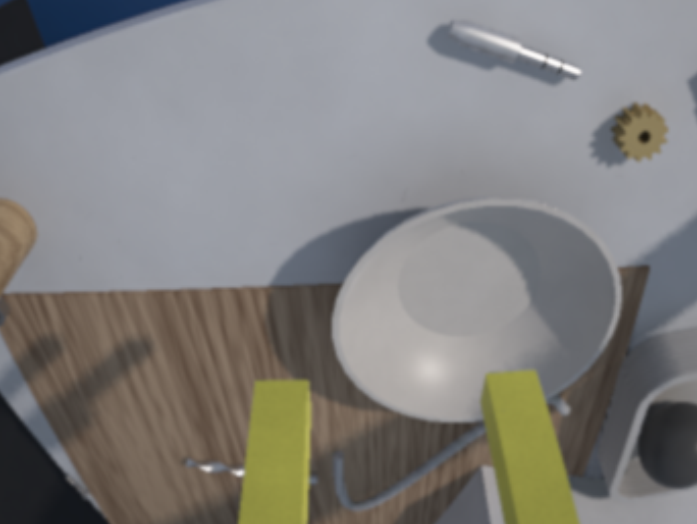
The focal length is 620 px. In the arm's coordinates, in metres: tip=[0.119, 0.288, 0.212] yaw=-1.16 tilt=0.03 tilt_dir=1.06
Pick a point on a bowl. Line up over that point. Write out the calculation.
Bowl: at (475, 304)
Going straight down, the gripper lands at: (374, 119)
Gap right in the image ≈ 0.052 m
Gap up in the image ≈ -0.099 m
Image right, in the arm's axes = (cos(yaw), sin(yaw)) = (cos(-1.16), sin(-1.16)) = (0.399, -0.917)
Image up, in the arm's axes = (-sin(yaw), cos(yaw)) = (0.917, 0.399)
Move = gap right × image right + gap up × image up = 0.052 × (0.399, -0.917) + (-0.099) × (0.917, 0.399) = (-0.070, -0.087) m
Goal = tip + move = (0.119, 0.288) + (-0.070, -0.087) = (0.049, 0.201) m
Length of the move = √((-0.070)² + (-0.087)²) = 0.112 m
Lined up already (within 0.02 m)? 0.112 ≥ 0.02, so no
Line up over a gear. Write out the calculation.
Gear: at (638, 131)
Going straight down, the gripper lands at: (374, 119)
Gap right in the image ≈ 0.117 m
Gap up in the image ≈ -0.001 m
Image right, in the arm's axes = (cos(yaw), sin(yaw)) = (cos(-1.16), sin(-1.16)) = (0.399, -0.917)
Image up, in the arm's axes = (-sin(yaw), cos(yaw)) = (0.917, 0.399)
Move = gap right × image right + gap up × image up = 0.117 × (0.399, -0.917) + (-0.001) × (0.917, 0.399) = (0.046, -0.108) m
Goal = tip + move = (0.119, 0.288) + (0.046, -0.108) = (0.165, 0.180) m
Length of the move = √(0.046² + (-0.108)²) = 0.117 m
Lined up already (within 0.02 m)? 0.117 ≥ 0.02, so no
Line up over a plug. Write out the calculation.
Plug: at (506, 47)
Going straight down, the gripper lands at: (374, 119)
Gap right in the image ≈ 0.052 m
Gap up in the image ≈ 0.035 m
Image right, in the arm's axes = (cos(yaw), sin(yaw)) = (cos(-1.16), sin(-1.16)) = (0.399, -0.917)
Image up, in the arm's axes = (-sin(yaw), cos(yaw)) = (0.917, 0.399)
Move = gap right × image right + gap up × image up = 0.052 × (0.399, -0.917) + 0.035 × (0.917, 0.399) = (0.053, -0.034) m
Goal = tip + move = (0.119, 0.288) + (0.053, -0.034) = (0.172, 0.254) m
Length of the move = √(0.053² + (-0.034)²) = 0.063 m
Lined up already (within 0.02 m)? 0.063 ≥ 0.02, so no
